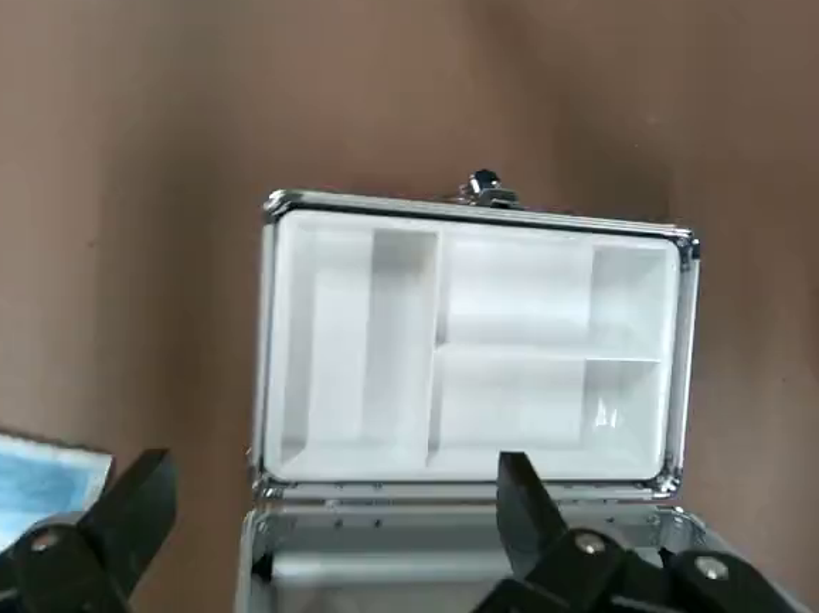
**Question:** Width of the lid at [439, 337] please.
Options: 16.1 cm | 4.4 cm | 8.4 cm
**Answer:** 16.1 cm

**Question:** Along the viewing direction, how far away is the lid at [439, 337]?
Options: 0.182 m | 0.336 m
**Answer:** 0.336 m

